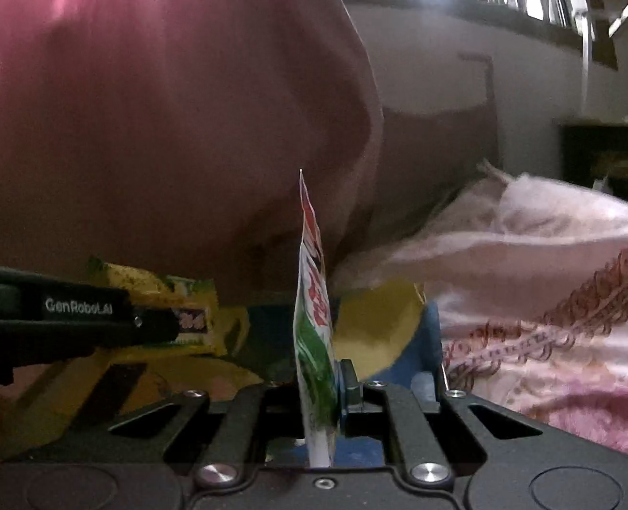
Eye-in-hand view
Does the point at (428, 169) lie beyond 10 inches of the camera? Write 1 for yes and 0 for no.
Answer:
1
Roughly how far is the point at (401, 366) from the point at (572, 328) in the actual scene? Reply in plain English.
Answer:
Somewhere around 6.1 inches.
What's the distance to the point at (401, 366) from the camera position? Reply in plain English.
Answer:
10.4 inches, roughly.
